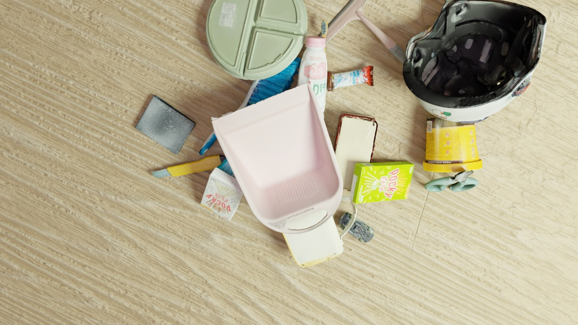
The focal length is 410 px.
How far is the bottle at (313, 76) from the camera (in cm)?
89.3
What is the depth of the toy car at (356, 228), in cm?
99.2
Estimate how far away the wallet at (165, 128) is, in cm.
99.2
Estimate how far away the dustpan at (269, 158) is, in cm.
85.5
